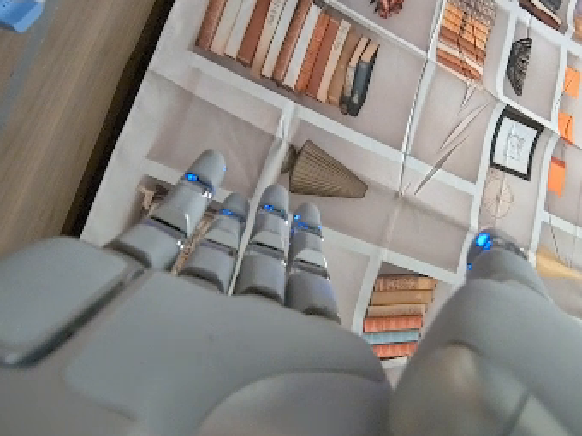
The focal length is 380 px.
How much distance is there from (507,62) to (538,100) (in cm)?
9.2

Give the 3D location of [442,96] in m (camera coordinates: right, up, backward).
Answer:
(0.258, 0.191, -0.614)

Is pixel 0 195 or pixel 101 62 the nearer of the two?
pixel 0 195

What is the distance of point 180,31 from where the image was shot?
1.678 ft

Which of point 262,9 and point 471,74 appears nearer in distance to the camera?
point 262,9

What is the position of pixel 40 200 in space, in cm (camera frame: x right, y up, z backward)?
(-24.1, 1.6, -39.9)

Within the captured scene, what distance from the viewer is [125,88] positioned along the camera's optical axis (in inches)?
19.37

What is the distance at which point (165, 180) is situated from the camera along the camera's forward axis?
1.675 ft

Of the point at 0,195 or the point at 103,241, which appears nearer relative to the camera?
the point at 0,195

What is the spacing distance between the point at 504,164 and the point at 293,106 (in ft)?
1.29

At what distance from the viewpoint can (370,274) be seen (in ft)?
1.90

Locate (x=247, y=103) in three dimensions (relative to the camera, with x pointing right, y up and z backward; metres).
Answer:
(-0.058, 0.148, -0.531)

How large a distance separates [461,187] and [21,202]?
58.5 cm

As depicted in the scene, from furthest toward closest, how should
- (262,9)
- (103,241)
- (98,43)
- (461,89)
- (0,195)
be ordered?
(461,89)
(262,9)
(103,241)
(98,43)
(0,195)

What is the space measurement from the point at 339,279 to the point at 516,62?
50.9cm

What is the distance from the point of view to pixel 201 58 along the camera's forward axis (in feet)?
1.70

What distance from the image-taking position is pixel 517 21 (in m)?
0.67

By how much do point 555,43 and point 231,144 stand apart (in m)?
0.67

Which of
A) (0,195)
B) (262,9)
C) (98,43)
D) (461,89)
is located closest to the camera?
(0,195)

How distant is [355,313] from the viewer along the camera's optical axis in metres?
0.57

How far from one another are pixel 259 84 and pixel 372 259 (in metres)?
0.29

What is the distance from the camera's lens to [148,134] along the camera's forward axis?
0.50 metres

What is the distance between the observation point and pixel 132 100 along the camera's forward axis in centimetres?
50.7
